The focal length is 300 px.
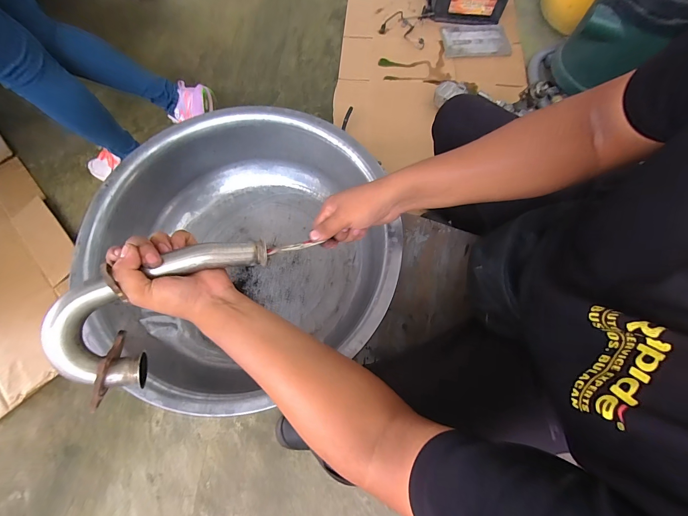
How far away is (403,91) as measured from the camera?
122.3cm

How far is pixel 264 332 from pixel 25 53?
2.870 feet

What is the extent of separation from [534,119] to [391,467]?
388mm

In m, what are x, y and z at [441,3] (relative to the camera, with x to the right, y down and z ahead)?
(0.425, -1.115, 1.320)

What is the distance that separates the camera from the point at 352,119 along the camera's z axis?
113.9 centimetres

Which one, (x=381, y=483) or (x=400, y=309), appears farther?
(x=400, y=309)

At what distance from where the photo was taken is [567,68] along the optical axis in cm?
115.5

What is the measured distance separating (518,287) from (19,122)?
5.842ft

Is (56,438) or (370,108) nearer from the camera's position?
(56,438)

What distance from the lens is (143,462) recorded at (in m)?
0.799

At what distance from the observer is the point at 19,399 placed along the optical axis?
2.749ft

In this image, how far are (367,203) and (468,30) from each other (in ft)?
4.801

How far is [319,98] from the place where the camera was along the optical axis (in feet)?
3.955

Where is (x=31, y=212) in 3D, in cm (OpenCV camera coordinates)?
(-105.4, -15.4, 101.8)

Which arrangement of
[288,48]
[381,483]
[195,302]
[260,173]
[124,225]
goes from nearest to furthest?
1. [381,483]
2. [195,302]
3. [124,225]
4. [260,173]
5. [288,48]

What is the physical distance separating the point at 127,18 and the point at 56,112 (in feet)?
3.388

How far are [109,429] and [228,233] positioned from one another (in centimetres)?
71.0

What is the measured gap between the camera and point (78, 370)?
30.6cm

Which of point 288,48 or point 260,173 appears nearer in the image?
point 260,173

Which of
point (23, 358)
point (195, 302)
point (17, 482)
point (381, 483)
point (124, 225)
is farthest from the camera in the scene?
point (23, 358)

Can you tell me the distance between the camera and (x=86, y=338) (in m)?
0.402

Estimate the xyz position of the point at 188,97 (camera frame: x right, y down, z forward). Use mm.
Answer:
(-514, -528, 995)

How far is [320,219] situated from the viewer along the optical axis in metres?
0.420
